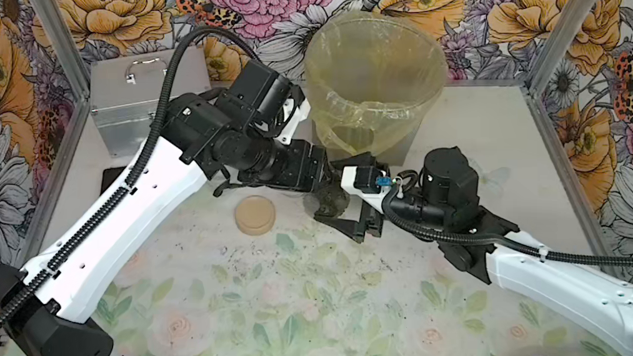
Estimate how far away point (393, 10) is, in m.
1.105
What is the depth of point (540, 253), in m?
0.542
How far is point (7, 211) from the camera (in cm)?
94.5
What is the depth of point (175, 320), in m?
0.857
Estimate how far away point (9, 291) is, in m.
0.418
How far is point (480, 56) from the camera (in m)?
1.221
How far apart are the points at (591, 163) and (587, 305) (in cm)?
68.1
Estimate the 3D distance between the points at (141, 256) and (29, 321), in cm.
54.4
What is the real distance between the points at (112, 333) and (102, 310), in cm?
4.7
